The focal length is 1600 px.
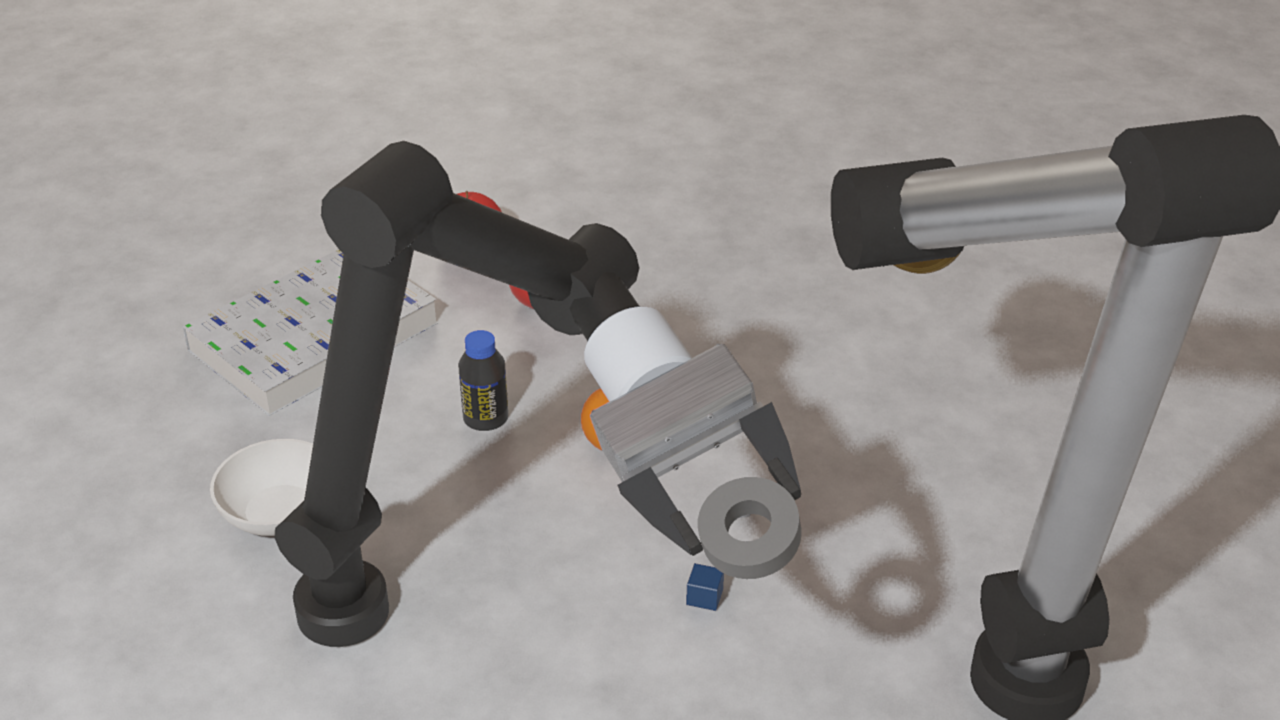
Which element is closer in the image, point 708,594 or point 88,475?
point 708,594

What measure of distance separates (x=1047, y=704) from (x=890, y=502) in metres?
0.288

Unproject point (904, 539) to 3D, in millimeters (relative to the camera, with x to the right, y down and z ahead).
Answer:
(248, 169, 1502)

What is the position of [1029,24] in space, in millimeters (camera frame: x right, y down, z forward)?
(565, -487, 2320)

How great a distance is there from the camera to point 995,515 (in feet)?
5.011

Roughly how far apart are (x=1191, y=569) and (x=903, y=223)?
1.811 ft

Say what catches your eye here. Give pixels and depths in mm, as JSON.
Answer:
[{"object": "bowl", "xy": [262, 484], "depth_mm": 1548}, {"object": "book", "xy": [286, 334], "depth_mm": 1691}]

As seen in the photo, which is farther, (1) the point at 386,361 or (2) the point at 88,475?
(2) the point at 88,475

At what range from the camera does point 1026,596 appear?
4.176 feet

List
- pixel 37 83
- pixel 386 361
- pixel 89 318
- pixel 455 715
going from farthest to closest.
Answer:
1. pixel 37 83
2. pixel 89 318
3. pixel 455 715
4. pixel 386 361

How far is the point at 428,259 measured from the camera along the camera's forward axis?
1856 millimetres

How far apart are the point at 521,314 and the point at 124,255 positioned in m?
0.482

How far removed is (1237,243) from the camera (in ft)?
6.184

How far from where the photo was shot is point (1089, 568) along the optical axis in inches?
48.41

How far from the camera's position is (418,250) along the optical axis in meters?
1.117

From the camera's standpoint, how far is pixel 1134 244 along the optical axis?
0.993 meters

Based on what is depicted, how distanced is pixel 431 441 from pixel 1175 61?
4.092ft

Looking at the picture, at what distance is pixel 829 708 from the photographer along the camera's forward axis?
1346 millimetres
